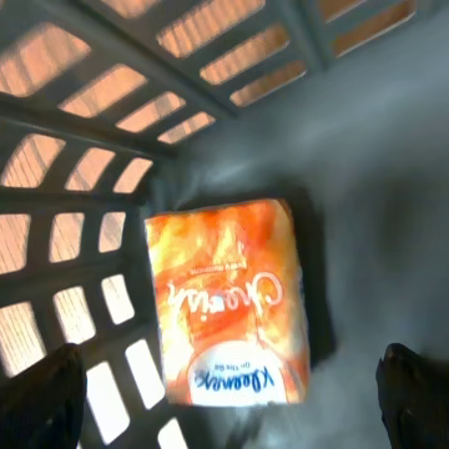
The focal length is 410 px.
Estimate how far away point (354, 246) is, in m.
0.155
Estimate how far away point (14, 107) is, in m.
0.099
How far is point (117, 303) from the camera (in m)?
0.165
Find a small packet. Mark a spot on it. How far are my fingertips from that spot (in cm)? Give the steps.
Where the fingertips would meet: at (224, 368), depth ≈ 9.5 cm
Small packet: at (221, 248), depth ≈ 14.6 cm
Ahead = object depth - fingertip depth = 14.6 - 9.5 = 5.1 cm
Right of the fingertips ≈ -0.2 cm
Down from the fingertips ≈ -2.5 cm
Distance = √(ahead² + right² + down²) = √(5.1² + (-0.2)² + (-2.5)²) = 5.7 cm
